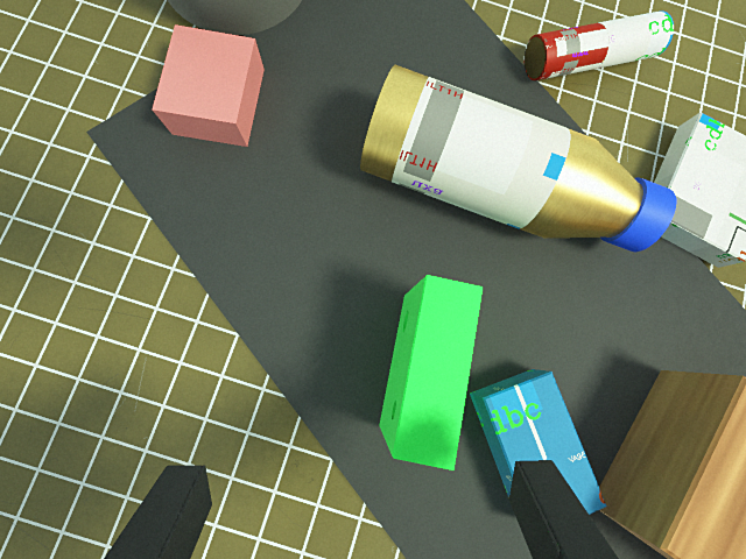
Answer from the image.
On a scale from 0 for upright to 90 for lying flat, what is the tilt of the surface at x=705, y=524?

90°.

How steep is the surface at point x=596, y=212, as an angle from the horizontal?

47°.

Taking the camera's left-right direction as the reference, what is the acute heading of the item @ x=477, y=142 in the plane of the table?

20°.

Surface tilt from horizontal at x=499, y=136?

6°.

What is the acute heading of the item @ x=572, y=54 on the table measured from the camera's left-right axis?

15°.

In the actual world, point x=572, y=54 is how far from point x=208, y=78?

174 millimeters.

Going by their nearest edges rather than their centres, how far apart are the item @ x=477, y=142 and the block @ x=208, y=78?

58 millimeters.

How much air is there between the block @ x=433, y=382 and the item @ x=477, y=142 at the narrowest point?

40 millimeters.

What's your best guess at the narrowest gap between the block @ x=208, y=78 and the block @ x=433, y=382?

106 millimeters.

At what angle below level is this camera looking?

79°.

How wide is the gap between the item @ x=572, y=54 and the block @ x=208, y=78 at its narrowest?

136 millimeters.

